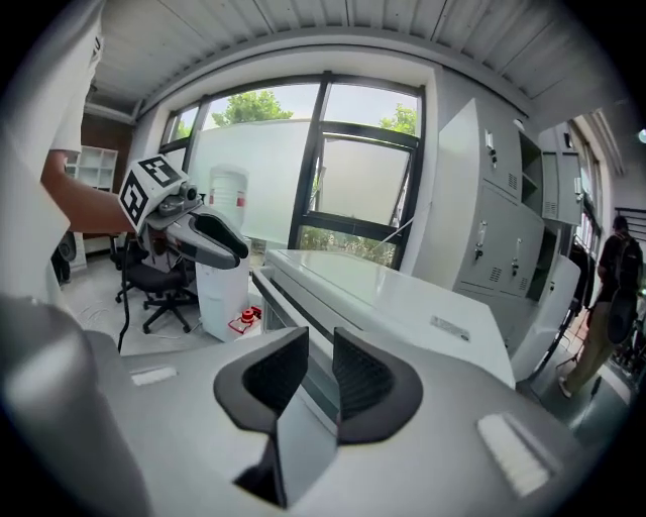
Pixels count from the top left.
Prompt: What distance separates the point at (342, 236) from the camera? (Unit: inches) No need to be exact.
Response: 52 inches

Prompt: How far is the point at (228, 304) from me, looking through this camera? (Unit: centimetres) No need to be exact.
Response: 96 centimetres

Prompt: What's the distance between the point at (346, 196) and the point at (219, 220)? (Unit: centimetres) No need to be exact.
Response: 121 centimetres

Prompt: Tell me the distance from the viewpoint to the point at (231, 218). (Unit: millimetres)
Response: 903 millimetres

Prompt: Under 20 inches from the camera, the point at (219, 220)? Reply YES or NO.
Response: YES

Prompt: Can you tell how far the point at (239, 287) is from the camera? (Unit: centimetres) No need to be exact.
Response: 105 centimetres

